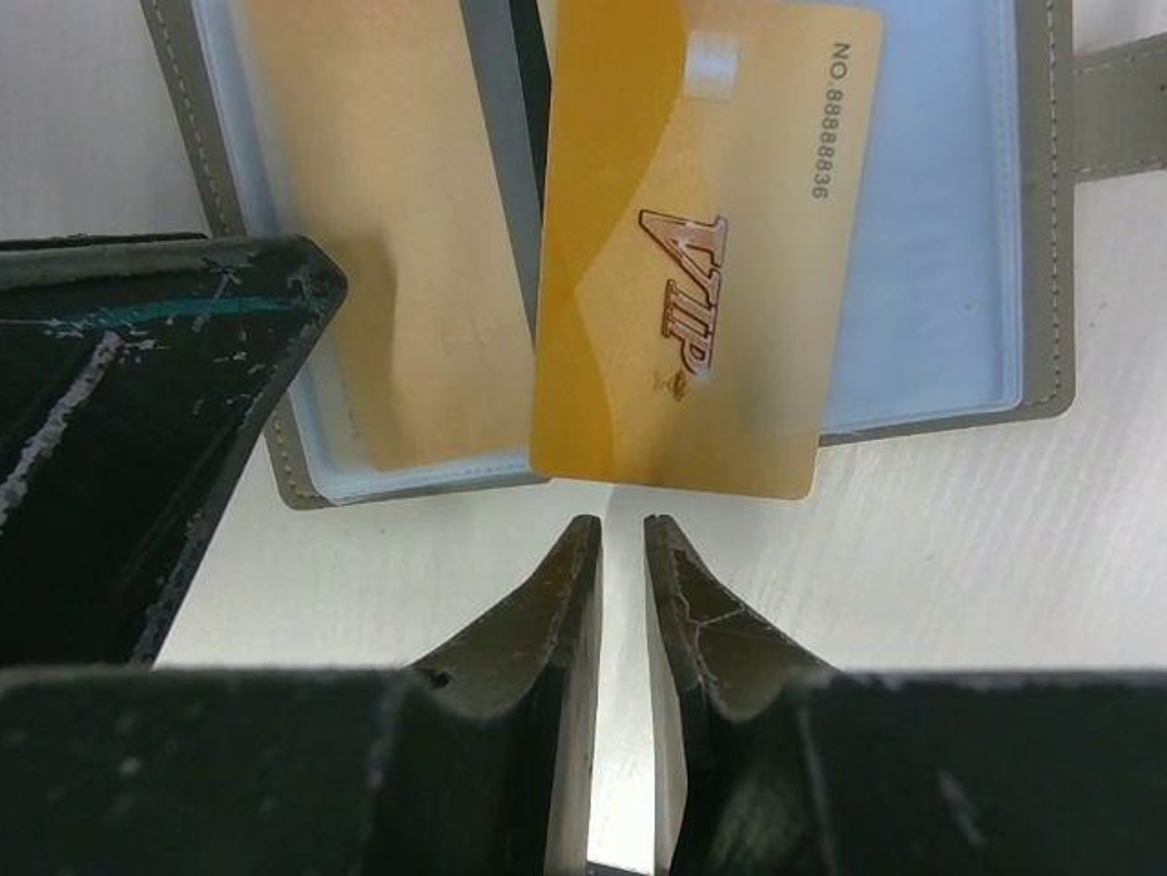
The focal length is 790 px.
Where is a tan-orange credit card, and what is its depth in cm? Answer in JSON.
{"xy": [710, 92], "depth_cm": 13.2}
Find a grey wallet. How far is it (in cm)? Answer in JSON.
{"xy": [1107, 95], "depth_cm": 13.7}
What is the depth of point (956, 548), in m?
0.161
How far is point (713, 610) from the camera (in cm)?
9.6
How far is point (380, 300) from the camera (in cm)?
14.6
